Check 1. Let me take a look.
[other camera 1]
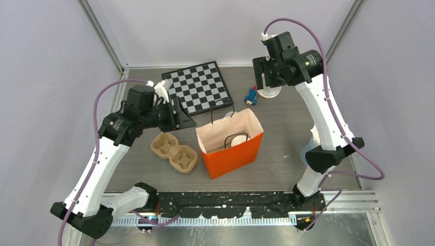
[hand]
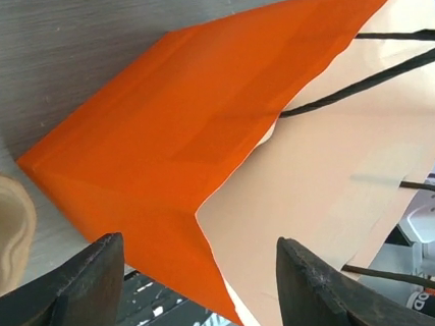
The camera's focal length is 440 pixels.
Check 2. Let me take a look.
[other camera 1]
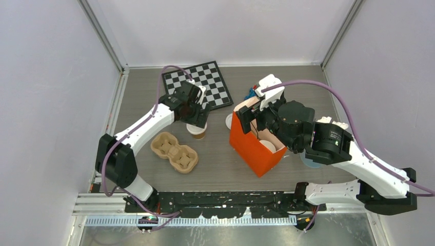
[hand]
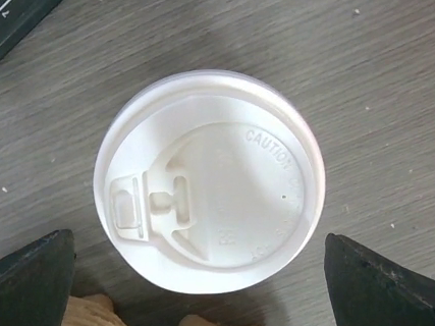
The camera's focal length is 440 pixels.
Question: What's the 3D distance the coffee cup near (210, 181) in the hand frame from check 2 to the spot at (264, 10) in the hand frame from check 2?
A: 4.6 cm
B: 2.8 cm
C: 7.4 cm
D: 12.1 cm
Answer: D

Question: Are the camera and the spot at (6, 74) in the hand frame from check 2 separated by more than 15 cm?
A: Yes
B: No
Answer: A

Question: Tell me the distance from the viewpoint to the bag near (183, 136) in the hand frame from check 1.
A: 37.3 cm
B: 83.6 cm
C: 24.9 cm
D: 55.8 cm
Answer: C

